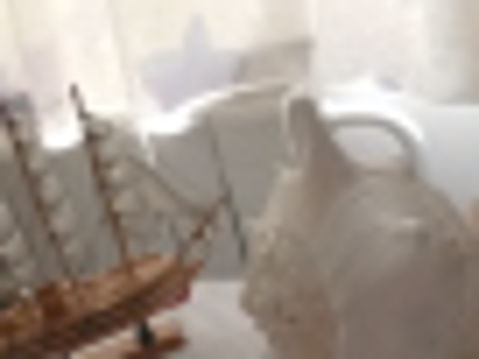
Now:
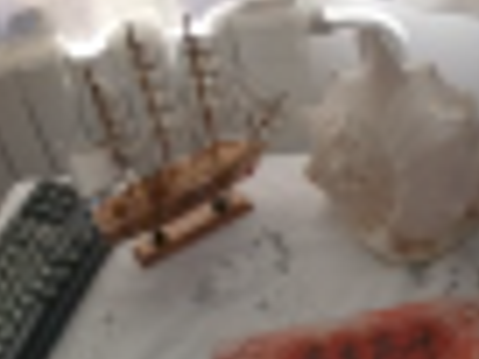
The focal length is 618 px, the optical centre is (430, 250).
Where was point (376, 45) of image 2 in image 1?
[315, 133]
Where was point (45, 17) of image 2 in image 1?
[31, 101]
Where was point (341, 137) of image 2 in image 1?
[270, 258]
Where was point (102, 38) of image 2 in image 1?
[73, 128]
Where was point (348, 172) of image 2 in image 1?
[277, 307]
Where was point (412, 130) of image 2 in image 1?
[353, 247]
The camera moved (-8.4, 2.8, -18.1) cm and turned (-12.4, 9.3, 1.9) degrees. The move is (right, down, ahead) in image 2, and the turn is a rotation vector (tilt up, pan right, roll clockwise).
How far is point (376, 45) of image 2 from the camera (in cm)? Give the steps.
In image 1: (315, 133)
Lens distortion: too large to triangulate
Depth ≈ 50.3 cm
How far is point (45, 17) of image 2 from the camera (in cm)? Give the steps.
In image 1: (31, 101)
Lens distortion: too large to triangulate
Depth ≈ 69.4 cm
